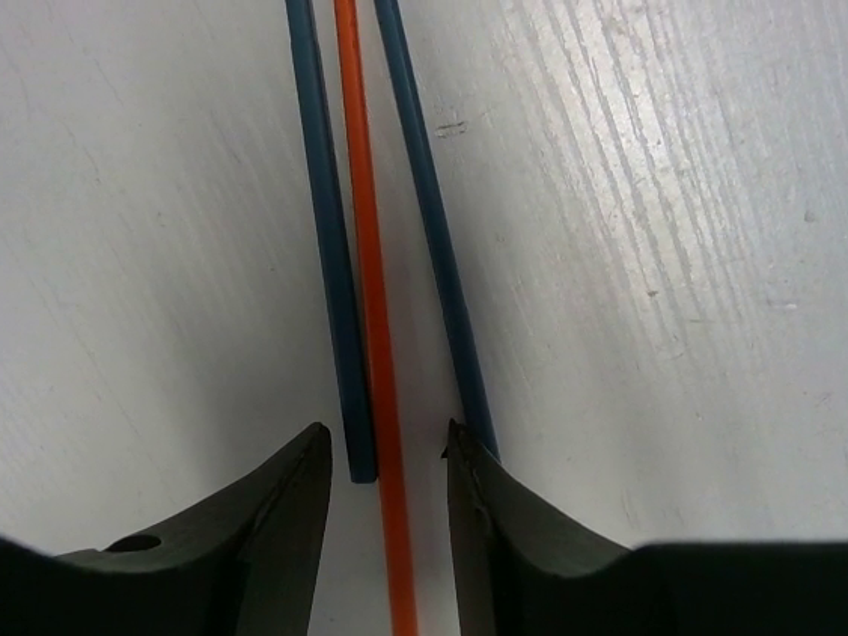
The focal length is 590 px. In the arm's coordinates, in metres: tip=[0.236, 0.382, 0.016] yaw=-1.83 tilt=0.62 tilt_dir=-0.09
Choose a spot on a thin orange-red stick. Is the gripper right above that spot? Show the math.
Thin orange-red stick: pixel (347, 26)
Going straight down, the gripper lands at: (388, 436)
Gap right in the image ≈ -0.008 m
Gap up in the image ≈ 0.092 m
Image right, in the arm's axes = (cos(yaw), sin(yaw)) = (cos(-1.83), sin(-1.83)) = (-0.256, -0.967)
Image up, in the arm's axes = (-sin(yaw), cos(yaw)) = (0.967, -0.256)
Move = gap right × image right + gap up × image up = -0.008 × (-0.256, -0.967) + 0.092 × (0.967, -0.256) = (0.091, -0.016) m
Goal = tip + move = (0.236, 0.382) + (0.091, -0.016) = (0.327, 0.366) m
Distance to move = √(0.091² + (-0.016)²) = 0.092 m
Lined up (within 0.02 m)? 0.092 ≥ 0.02, so no
